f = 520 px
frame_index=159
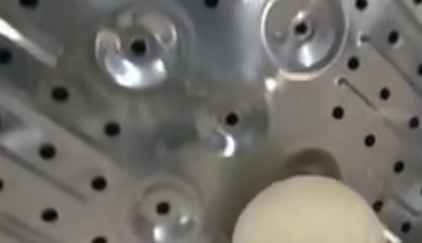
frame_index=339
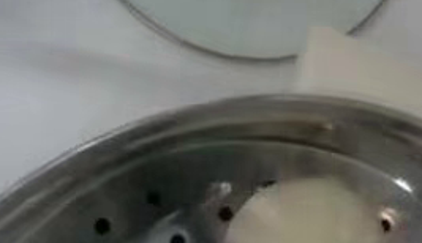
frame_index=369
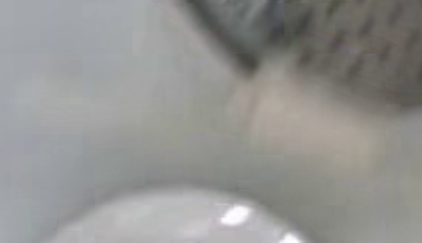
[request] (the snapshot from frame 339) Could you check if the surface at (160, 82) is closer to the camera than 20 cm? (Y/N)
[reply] N.
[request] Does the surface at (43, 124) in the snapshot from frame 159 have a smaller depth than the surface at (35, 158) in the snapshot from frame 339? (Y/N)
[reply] Y.
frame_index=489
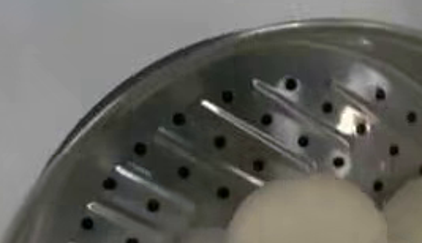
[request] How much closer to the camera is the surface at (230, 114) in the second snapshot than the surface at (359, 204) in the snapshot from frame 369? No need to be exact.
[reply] 25 cm.
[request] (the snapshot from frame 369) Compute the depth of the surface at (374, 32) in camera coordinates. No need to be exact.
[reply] 35 cm.
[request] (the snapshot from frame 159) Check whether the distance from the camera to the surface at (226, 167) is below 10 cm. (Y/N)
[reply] N.
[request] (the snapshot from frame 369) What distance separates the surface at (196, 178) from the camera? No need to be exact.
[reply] 48 cm.
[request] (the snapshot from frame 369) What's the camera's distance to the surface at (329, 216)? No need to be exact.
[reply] 49 cm.
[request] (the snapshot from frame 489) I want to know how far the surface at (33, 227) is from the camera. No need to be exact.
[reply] 26 cm.
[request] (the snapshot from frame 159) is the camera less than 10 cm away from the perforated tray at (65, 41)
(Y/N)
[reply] N.
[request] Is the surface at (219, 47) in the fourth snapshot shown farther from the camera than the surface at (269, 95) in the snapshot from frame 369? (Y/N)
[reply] N.
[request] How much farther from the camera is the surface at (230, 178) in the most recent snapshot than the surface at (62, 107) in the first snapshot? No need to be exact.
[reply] 6 cm.
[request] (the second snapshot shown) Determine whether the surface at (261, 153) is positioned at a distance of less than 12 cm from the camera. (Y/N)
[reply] N.
